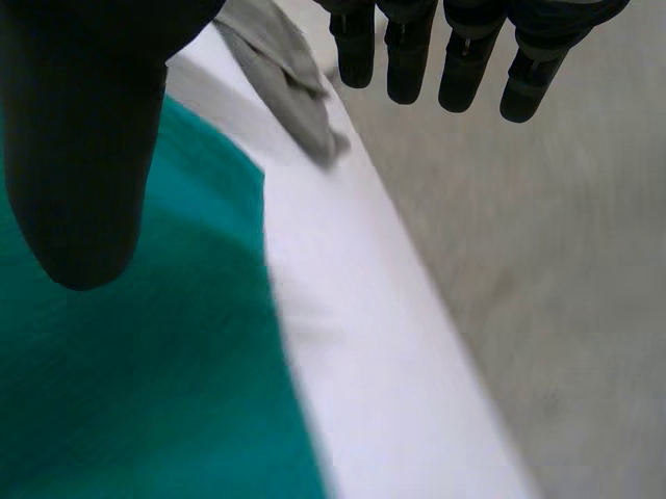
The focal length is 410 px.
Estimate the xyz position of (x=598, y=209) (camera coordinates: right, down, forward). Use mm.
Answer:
(387, -53, 584)

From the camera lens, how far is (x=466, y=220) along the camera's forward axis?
0.690m

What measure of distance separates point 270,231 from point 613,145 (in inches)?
21.35

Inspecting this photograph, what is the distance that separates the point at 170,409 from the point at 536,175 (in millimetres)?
635

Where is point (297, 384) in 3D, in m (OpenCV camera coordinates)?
(-0.022, 0.093, 0.277)

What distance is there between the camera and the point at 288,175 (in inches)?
17.50

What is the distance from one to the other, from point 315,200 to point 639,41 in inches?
22.06

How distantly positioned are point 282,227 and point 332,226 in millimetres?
110

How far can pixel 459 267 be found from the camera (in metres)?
0.678

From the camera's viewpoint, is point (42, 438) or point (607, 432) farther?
point (607, 432)

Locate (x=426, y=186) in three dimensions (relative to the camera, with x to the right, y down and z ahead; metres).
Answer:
(0.176, -0.109, 0.749)

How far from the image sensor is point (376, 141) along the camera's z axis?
83.7 cm

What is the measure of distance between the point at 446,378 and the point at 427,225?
284 mm

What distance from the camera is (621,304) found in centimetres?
54.2

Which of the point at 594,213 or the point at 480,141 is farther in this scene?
the point at 480,141

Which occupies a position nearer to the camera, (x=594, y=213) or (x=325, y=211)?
(x=325, y=211)

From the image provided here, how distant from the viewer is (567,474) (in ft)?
1.738

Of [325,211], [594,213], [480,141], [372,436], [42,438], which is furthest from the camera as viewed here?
[480,141]

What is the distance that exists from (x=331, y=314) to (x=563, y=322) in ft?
1.288

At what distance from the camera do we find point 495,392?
601 millimetres

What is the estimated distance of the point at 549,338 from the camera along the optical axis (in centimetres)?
57.9

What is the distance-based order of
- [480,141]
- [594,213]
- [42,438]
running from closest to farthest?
[42,438], [594,213], [480,141]

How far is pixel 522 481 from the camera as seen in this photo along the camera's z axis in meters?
0.555
